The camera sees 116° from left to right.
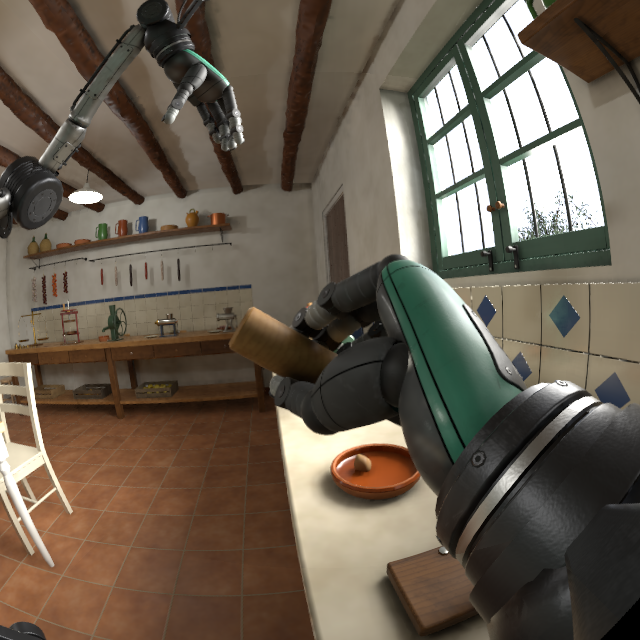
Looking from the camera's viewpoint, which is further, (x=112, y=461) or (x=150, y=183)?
(x=150, y=183)

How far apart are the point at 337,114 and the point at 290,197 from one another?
64.79 inches

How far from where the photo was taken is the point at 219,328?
341.7cm

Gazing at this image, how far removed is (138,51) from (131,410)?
3.807 meters

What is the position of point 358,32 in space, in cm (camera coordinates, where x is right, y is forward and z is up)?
(20.7, 119.7, 154.9)

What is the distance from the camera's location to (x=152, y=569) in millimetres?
986

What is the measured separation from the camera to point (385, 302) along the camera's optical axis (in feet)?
0.389

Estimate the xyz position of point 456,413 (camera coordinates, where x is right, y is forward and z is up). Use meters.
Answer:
(0.034, 0.072, -0.024)

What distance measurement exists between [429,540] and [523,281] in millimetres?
679

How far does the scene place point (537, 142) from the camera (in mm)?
709

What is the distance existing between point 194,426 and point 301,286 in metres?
2.012

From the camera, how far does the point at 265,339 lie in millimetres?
167

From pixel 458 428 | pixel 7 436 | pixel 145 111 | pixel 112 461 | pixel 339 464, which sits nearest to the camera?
pixel 458 428

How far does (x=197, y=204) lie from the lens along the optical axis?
3.493m

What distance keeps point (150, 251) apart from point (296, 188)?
6.356ft

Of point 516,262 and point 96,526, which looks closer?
point 516,262

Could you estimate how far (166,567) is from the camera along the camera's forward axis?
3.340ft

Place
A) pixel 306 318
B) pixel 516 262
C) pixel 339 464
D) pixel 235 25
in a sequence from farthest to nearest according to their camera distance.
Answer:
pixel 235 25 → pixel 516 262 → pixel 339 464 → pixel 306 318

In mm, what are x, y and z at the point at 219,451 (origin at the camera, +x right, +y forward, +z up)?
(-801, 2285, -1048)

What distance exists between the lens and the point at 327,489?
1.490 ft

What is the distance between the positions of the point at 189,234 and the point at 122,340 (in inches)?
58.18

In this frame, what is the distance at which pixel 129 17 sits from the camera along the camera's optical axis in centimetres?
80.4
